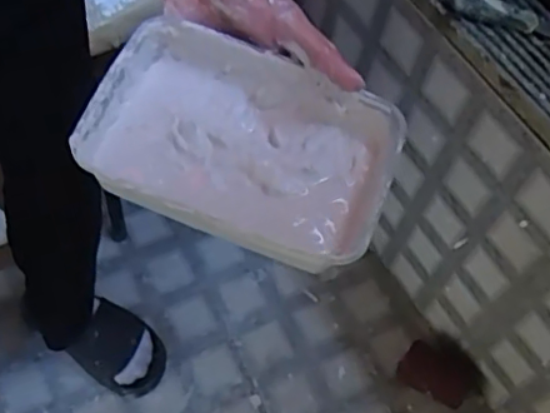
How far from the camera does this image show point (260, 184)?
0.404 metres

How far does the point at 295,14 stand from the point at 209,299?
0.893 meters

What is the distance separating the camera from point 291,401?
1160 mm

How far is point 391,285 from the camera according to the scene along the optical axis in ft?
4.193

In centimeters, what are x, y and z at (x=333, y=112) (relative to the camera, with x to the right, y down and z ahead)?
(3.5, -5.7, 42.4)

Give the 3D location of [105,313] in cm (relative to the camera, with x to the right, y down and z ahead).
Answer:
(-27.7, 17.5, 113.9)

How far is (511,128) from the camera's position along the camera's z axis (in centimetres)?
85.5

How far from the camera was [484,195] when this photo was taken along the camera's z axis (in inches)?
37.41

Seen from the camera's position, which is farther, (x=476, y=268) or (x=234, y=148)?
(x=476, y=268)

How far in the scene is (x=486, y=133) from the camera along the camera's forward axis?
2.931 ft

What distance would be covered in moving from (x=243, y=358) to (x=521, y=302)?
1.527 feet

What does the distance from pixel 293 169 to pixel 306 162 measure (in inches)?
0.41

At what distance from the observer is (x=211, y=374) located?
46.18 inches

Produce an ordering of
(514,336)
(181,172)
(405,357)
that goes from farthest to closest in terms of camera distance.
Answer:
(405,357), (514,336), (181,172)

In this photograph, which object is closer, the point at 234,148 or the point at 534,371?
the point at 234,148

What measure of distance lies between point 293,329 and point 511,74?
0.582 m

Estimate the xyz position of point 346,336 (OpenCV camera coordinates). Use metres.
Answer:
(0.124, 0.224, 1.218)

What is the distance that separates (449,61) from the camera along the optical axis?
2.933 feet

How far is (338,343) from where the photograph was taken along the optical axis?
121.1 centimetres

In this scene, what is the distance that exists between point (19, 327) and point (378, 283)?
63.2 centimetres

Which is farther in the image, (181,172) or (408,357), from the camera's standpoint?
(408,357)

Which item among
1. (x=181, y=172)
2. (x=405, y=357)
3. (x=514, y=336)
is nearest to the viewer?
(x=181, y=172)

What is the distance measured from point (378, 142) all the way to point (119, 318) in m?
0.813
